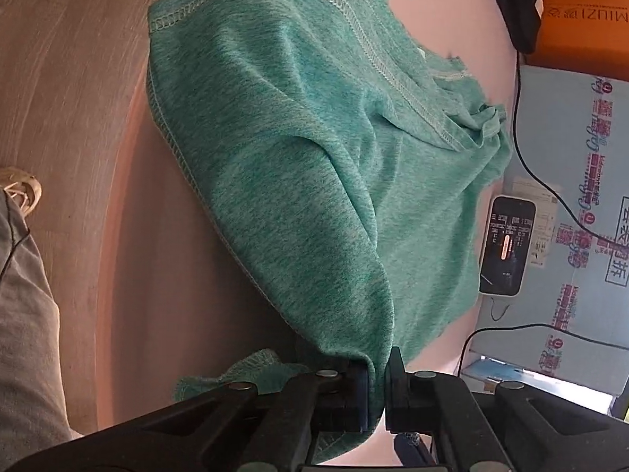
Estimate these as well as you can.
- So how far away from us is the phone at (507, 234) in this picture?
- It's roughly 56.1 centimetres from the lens.
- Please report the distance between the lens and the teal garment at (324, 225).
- It's about 13.2 centimetres away.
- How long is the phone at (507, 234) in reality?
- around 15.0 centimetres
